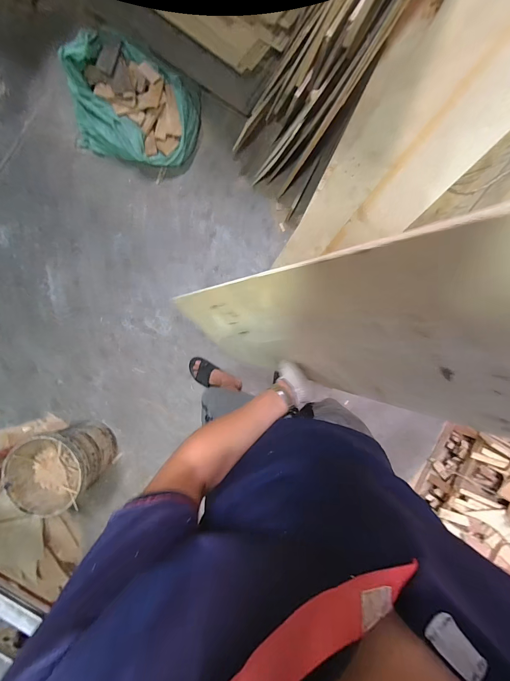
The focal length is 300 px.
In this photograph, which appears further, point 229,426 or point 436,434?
point 436,434

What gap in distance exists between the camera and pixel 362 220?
1.026 meters

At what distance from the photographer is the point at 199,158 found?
1384 millimetres

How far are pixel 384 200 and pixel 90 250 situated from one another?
48.20 inches

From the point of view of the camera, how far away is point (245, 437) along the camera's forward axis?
18.86 inches

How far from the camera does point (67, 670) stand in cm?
16.8

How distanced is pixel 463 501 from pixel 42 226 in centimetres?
203.9

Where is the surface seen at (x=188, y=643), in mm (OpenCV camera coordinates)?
(-39, 180, 179)

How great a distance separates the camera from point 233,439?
0.468m

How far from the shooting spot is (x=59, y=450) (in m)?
1.180

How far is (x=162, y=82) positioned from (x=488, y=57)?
111.4cm

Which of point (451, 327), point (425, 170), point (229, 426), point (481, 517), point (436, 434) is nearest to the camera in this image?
point (451, 327)

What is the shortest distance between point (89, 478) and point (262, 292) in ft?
3.565

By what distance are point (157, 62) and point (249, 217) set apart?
67.0cm

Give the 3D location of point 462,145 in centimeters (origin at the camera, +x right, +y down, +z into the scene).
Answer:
(54.0, -50.7, 78.1)

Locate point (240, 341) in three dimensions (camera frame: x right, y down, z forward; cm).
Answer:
(-3.7, 0.3, 77.1)

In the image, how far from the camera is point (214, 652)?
0.583ft

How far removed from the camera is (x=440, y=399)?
1.273 feet

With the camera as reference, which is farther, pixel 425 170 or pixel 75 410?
pixel 75 410

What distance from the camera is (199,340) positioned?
53.59 inches

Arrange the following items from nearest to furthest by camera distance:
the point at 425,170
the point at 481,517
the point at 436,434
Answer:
the point at 425,170 → the point at 481,517 → the point at 436,434

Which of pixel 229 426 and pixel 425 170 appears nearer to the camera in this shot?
pixel 229 426

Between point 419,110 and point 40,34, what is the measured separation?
68.02 inches
